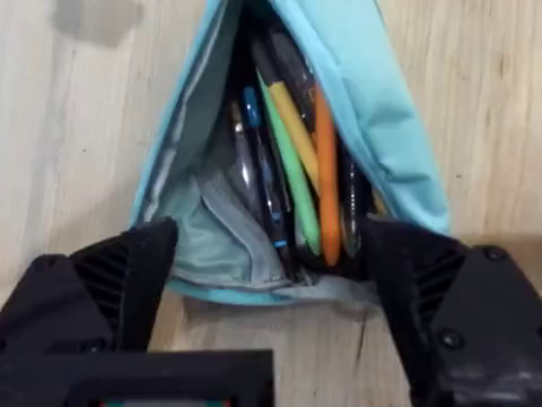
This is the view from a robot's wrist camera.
Question: How far back from the lens is the spot at (168, 76)?
Answer: Looks like 11.1 inches.

Question: How far is the spot at (206, 81) from where the picture was taken?
Answer: 7.3 inches or so.

Question: Tell me which of the spot at (479, 185) and the spot at (130, 24) sits nearer to the lens.
Answer: Looks like the spot at (479, 185).

